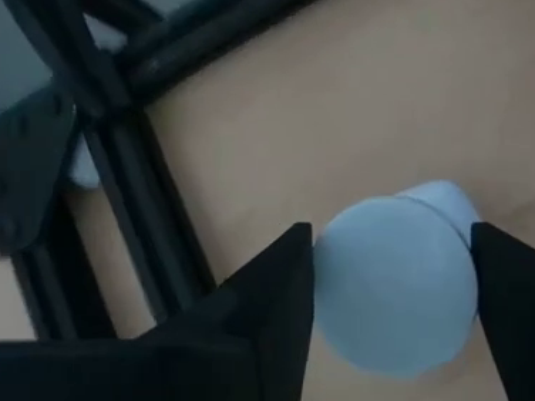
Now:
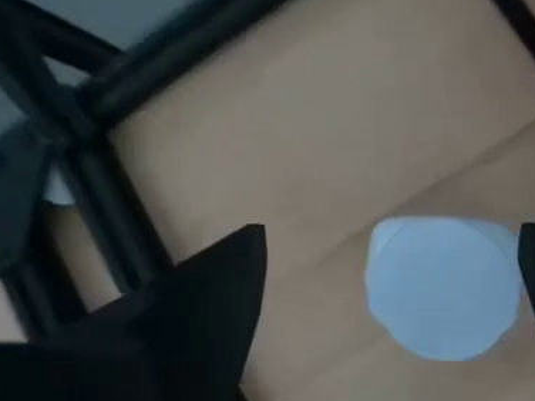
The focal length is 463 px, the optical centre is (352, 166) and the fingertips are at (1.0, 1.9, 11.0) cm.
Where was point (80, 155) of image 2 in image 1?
[112, 128]
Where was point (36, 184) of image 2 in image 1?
[62, 155]
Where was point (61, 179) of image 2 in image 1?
[90, 153]
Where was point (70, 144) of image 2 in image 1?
[102, 114]
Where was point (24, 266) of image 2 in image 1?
[39, 248]
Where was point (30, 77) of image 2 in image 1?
[66, 34]
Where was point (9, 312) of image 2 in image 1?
[19, 298]
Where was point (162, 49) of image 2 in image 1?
[210, 17]
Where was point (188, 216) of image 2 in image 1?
[226, 210]
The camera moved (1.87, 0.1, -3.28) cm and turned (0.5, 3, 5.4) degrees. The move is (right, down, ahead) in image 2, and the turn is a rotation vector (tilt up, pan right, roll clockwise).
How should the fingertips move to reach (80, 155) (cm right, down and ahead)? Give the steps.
Match in image 1: (112, 128)
Lens distortion: small
Corrected for the turn = (112, 128) rotated by (-0.5, -3, -5.4) degrees = (78, 156)
Disparity in x = 78 − 80 = -2 px, too small to triangulate
Depth ≈ 21.0 cm
Right of the camera ≈ -12.5 cm
Down from the camera ≈ -0.5 cm
From the fingertips = (right, down, depth) − fingertips = (-12.5, -0.5, 21.0) − (1.0, 1.9, 11.0) = (-13.5, -2.4, 10.0) cm
If I closed now, would that point be between the fingertips? no
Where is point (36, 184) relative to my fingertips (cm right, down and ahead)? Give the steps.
Match in image 1: (62, 155)
Lens distortion: small, but the parallax is too slight for a reliable depth
Depth ≈ 20.8 cm
Right of the camera ≈ -14.4 cm
Down from the camera ≈ 0.8 cm
From the fingertips = (right, down, depth) − fingertips = (-14.4, 0.8, 20.8) − (1.0, 1.9, 11.0) = (-15.4, -1.1, 9.8) cm
If I closed now, would that point be between the fingertips? no
